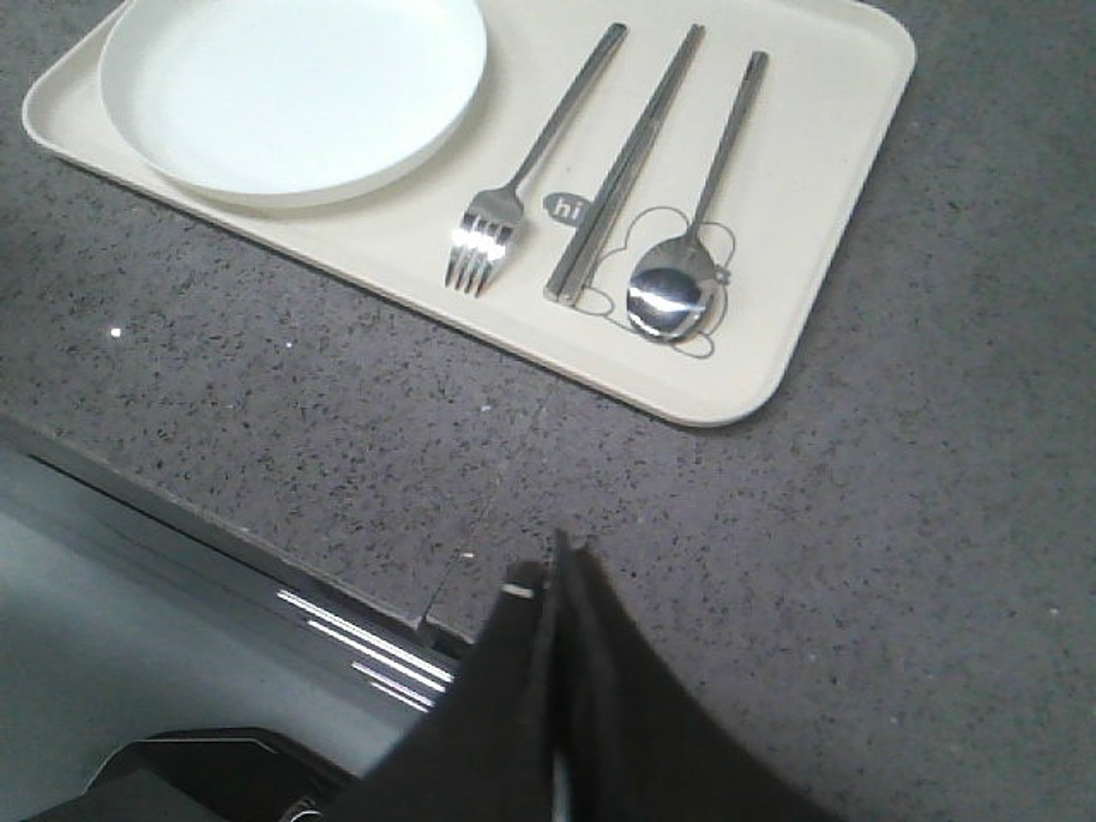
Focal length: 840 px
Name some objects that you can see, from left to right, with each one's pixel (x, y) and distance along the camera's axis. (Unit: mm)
- white plate: [274, 103], 414 mm
- silver fork: [483, 237], 367 mm
- metal chopsticks: [574, 269], 368 mm
- silver spoon: [670, 291], 358 mm
- cream tray: [839, 72], 428 mm

